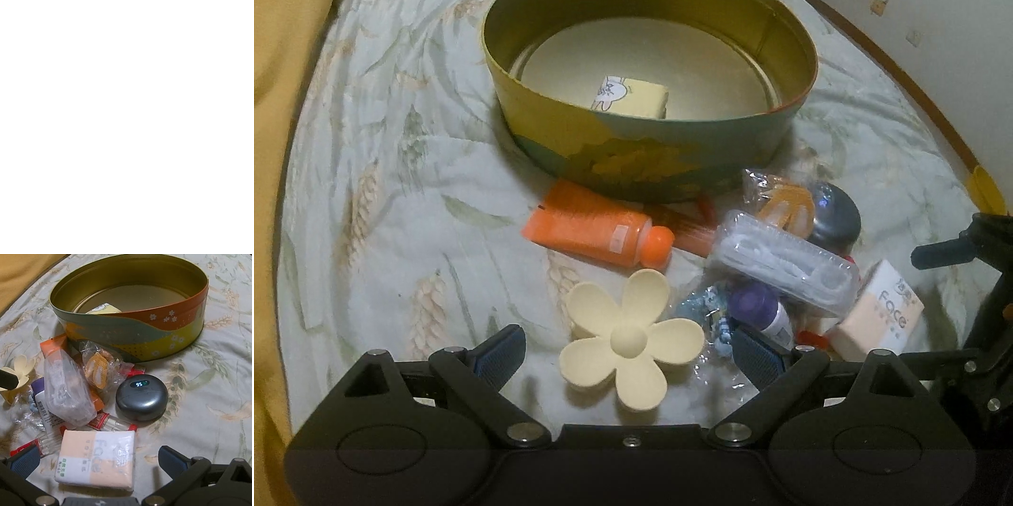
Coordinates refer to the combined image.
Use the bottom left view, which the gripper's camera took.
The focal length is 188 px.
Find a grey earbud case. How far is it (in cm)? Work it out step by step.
Location: (142, 399)
Edges: (115, 395), (167, 402)
Size in the image = sqrt((167 - 115)**2 + (402 - 395)**2) = 52 px
Real size ~ 5.9 cm
Distance = focal length * real size / size in the image = 188 * 5.9 / 52 = 21.3 cm
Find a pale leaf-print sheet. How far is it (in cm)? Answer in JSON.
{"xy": [241, 392], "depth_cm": 18.5}
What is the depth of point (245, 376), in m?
0.195
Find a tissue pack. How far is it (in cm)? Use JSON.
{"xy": [97, 460], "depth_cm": 15.6}
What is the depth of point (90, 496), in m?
0.181
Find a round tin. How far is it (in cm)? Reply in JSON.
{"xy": [201, 322], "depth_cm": 23.1}
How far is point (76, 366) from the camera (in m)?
0.223
